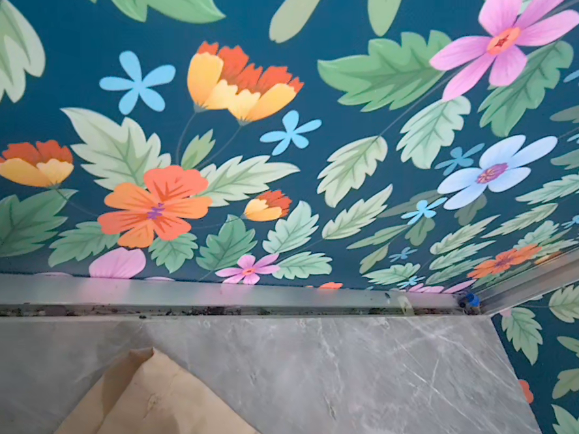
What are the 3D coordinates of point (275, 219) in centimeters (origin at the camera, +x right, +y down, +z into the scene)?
(-1.4, 0.4, 33.6)

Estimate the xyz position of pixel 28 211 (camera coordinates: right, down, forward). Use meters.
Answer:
(-0.153, -0.003, 0.236)

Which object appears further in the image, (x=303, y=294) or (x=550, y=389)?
(x=550, y=389)

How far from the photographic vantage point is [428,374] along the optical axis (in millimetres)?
508

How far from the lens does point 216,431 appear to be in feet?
0.987

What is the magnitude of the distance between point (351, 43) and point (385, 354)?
33.7 centimetres

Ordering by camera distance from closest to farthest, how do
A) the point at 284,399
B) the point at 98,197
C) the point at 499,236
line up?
the point at 98,197 < the point at 284,399 < the point at 499,236

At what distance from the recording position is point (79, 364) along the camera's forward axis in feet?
0.857

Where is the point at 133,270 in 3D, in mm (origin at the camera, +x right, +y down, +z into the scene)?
(-124, 40, 326)

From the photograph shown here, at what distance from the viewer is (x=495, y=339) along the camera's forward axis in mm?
652

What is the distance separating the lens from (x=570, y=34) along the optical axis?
27.2 centimetres

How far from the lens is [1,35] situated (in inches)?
6.17

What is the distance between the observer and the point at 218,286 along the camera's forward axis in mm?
389

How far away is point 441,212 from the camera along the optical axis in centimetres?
42.2

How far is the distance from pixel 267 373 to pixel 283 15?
0.853 feet

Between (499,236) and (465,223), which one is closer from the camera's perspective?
(465,223)

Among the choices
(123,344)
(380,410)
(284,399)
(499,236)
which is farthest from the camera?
(499,236)

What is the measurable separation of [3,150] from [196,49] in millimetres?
104

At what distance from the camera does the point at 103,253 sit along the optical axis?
0.969ft

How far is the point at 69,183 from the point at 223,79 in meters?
0.101

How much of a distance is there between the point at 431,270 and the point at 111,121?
440 millimetres

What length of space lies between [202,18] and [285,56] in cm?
4.6

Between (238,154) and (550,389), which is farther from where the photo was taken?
(550,389)
